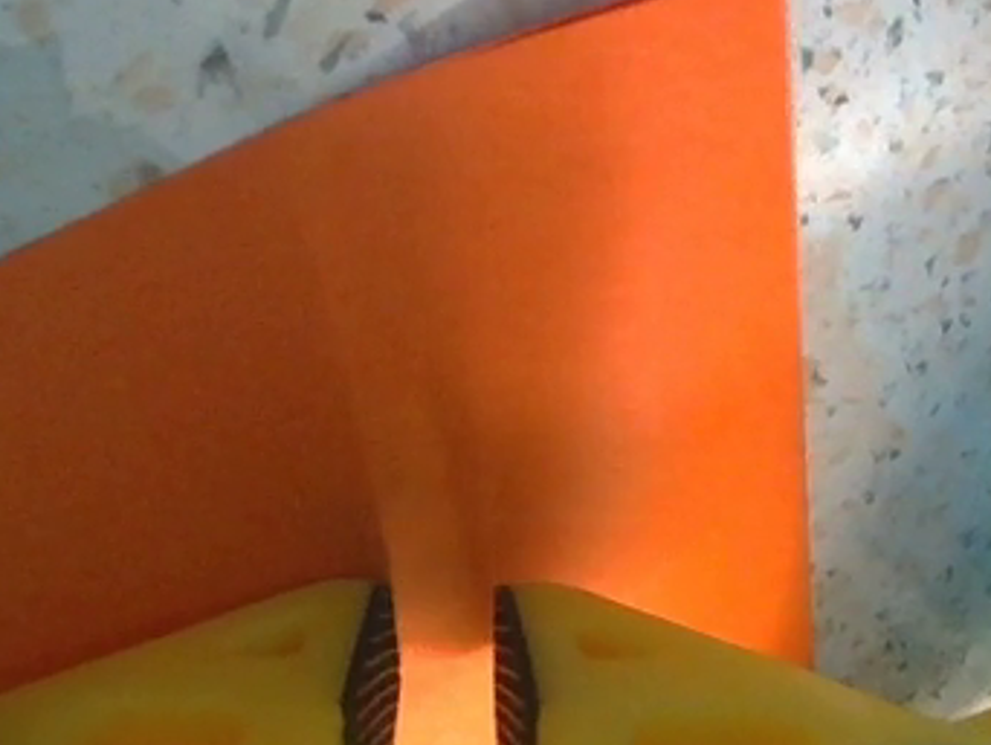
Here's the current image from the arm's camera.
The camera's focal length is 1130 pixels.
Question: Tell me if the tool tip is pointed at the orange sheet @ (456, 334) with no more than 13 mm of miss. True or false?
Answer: False

